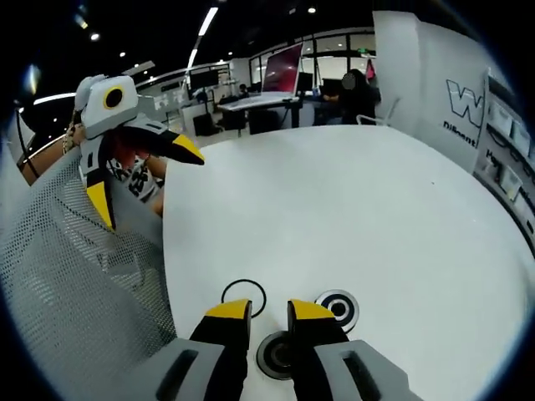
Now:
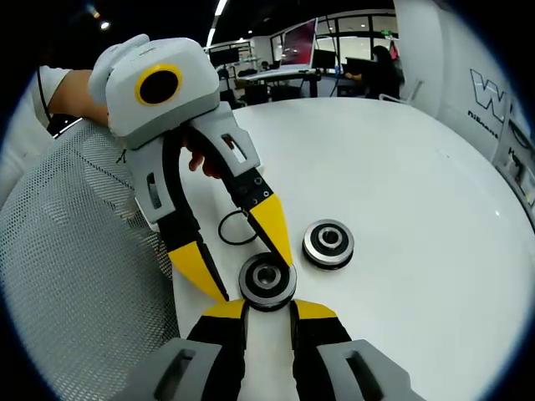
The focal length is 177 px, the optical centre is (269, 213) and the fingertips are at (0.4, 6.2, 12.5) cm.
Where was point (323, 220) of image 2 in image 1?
[331, 290]
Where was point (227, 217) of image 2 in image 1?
[231, 285]
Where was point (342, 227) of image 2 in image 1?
[347, 296]
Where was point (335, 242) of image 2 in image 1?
[343, 314]
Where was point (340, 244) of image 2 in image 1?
[347, 315]
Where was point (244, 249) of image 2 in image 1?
[258, 324]
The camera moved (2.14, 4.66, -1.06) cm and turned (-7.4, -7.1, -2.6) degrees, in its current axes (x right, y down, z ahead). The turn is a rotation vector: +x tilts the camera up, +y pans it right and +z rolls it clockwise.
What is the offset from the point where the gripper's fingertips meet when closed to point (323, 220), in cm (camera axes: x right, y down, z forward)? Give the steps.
Match in image 1: (331, 290)
Lens distortion: too large to triangulate
Estimated depth ≈ 15.1 cm
Right of the camera = (x - centre x) * depth / focal length = (323 - 269) * 15.1 / 177 = 4.6 cm
Down from the camera = (y - centre y) * depth / focal length = (220 - 213) * 15.1 / 177 = 0.6 cm
Offset = (right, down, depth) - fingertips = (4.6, 0.6, 15.1) - (0.4, 6.2, 12.5) = (4.2, -5.6, 2.6) cm
Would the fingertips close on that exact spot? no
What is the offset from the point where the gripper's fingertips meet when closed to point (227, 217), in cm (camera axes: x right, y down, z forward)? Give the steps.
Match in image 1: (231, 285)
Lens distortion: too large to triangulate
Estimated depth ≈ 18.6 cm
Right of the camera = (x - centre x) * depth / focal length = (227 - 269) * 18.6 / 177 = -4.4 cm
Down from the camera = (y - centre y) * depth / focal length = (217 - 213) * 18.6 / 177 = 0.4 cm
Offset = (right, down, depth) - fingertips = (-4.4, 0.4, 18.6) - (0.4, 6.2, 12.5) = (-4.8, -5.8, 6.1) cm
Would the fingertips close on that exact spot? no
